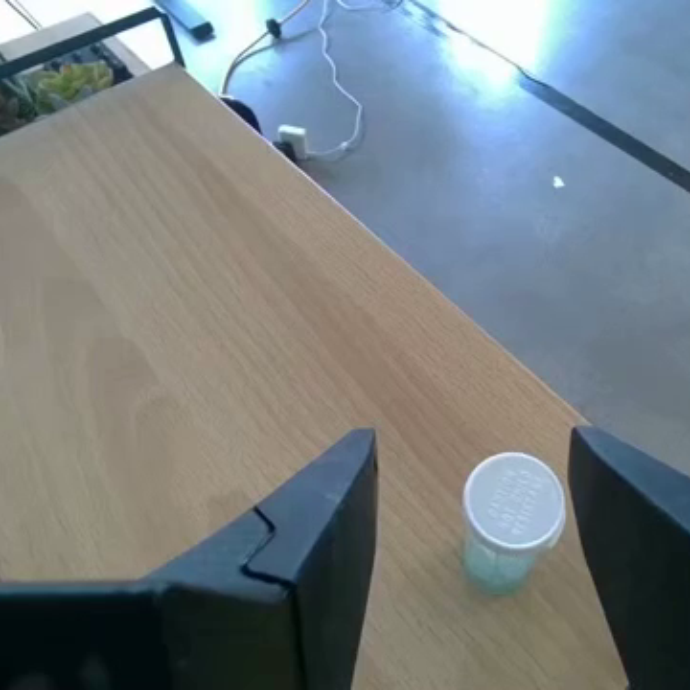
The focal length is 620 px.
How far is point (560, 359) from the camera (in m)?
1.43
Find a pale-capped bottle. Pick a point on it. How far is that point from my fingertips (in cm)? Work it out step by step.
Where the fingertips would meet: pixel (484, 451), depth ≈ 10.9 cm
Pale-capped bottle: pixel (512, 518), depth ≈ 15.8 cm
Forward = object depth - fingertip depth = 15.8 - 10.9 = 4.9 cm
Right of the fingertips ≈ 1.2 cm
Down from the fingertips ≈ 2.5 cm
Total distance = √(forward² + right² + down²) = √(4.9² + 1.2² + 2.5²) = 5.6 cm
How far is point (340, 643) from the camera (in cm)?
7.6
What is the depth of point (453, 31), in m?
2.18
